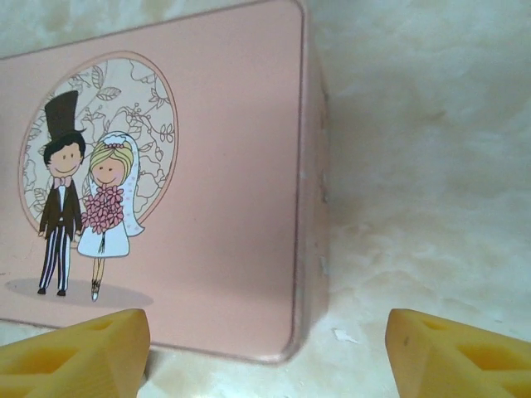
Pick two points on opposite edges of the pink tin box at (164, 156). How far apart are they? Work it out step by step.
Actual span: about 17.3 cm
Edges: (164, 23), (164, 347)
Apparent span = 347 - 23 = 324 px
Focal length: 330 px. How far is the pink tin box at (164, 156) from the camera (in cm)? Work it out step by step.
Depth = focal length * actual span / apparent span = 330 * 17.3 / 324 = 17.6 cm
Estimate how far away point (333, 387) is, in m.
0.204
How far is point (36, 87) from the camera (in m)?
0.212
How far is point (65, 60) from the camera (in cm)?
20.7
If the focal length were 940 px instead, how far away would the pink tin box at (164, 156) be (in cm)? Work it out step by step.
Depth = focal length * actual span / apparent span = 940 * 17.3 / 324 = 50.2 cm
